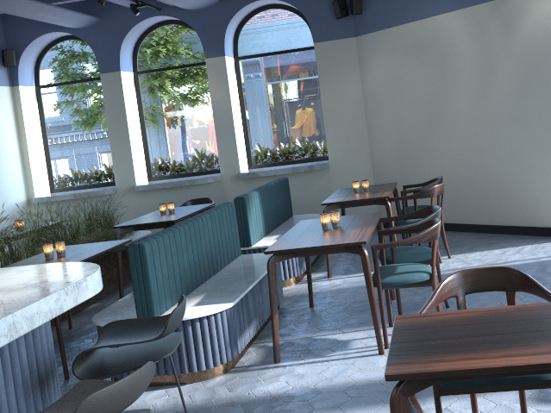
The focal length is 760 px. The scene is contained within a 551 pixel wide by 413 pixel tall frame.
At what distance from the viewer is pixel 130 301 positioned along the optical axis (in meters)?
5.69

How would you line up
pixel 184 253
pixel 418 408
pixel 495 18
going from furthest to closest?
pixel 495 18
pixel 184 253
pixel 418 408

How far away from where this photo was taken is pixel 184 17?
10928mm

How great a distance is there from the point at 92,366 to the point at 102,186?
9.35 m

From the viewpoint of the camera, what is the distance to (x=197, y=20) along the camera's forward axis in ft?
35.7

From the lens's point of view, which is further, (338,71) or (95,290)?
(338,71)

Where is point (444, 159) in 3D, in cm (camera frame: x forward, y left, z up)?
(944, -211, 59)

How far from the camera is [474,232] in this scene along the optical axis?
9.21 m

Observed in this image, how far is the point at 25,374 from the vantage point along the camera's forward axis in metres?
2.89

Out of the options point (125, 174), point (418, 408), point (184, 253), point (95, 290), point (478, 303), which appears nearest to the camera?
point (418, 408)

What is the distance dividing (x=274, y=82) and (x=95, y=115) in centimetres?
287

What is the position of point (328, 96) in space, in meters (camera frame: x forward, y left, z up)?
(10.64, -0.75, 1.55)

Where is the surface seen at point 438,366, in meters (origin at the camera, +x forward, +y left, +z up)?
(2.42, -0.51, -0.50)

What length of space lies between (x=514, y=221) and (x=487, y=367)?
6.69 meters

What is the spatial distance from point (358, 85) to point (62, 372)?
620 centimetres

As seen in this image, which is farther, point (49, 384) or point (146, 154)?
point (146, 154)

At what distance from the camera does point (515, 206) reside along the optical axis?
8636 mm

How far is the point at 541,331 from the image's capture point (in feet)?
8.57

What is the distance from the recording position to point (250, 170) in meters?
11.3

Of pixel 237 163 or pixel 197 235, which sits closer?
pixel 197 235

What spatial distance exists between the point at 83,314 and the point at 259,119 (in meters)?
4.69

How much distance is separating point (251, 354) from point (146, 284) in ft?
3.31

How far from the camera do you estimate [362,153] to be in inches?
419
